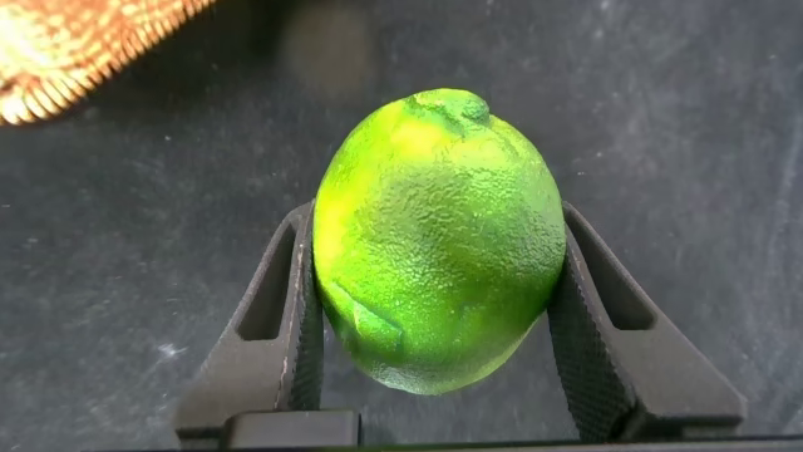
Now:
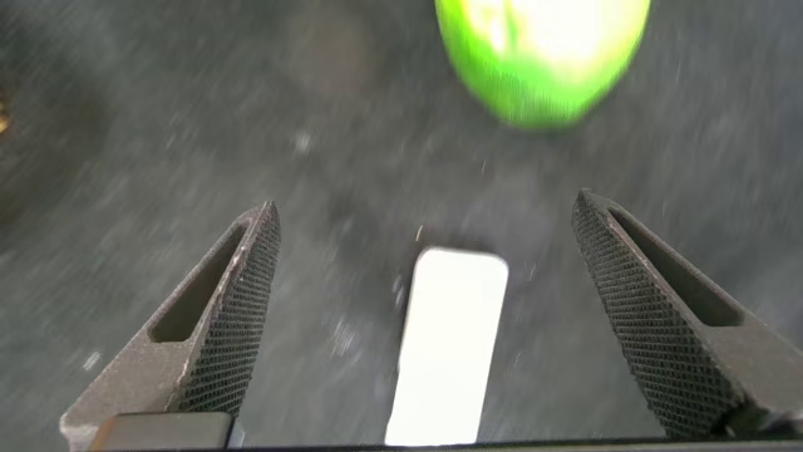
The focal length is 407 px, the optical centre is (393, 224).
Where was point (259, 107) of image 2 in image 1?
[109, 313]
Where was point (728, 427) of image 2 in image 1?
on the gripper
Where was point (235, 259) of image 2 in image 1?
on the gripper
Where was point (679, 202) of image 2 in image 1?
hidden
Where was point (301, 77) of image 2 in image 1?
[168, 275]
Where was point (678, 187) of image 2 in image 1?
hidden
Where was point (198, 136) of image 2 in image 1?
[19, 356]
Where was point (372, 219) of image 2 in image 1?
hidden
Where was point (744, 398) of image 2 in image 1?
on the gripper
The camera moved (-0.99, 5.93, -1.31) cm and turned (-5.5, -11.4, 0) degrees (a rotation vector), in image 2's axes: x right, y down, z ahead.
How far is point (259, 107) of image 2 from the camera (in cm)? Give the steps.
In image 1: (109, 313)
Lens distortion: small
Without the rotation = (109, 313) rotated by (5.5, 11.4, 0) degrees = (219, 266)
Shift in y = 266 - 107 = 159 px
Pixels from centre = 266 - 224 = 42 px
Depth = (focal length * move down - pixels from centre * move ahead) / shift = (407 * 5.93 - 42 * (-1.31)) / 159 = (2413.51 - (-55.02)) / 159 = 2468.53 / 159 = 15.5 cm
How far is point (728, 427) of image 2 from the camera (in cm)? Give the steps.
In image 1: it moves with the camera, so can't triangulate
Depth: about 6.6 cm
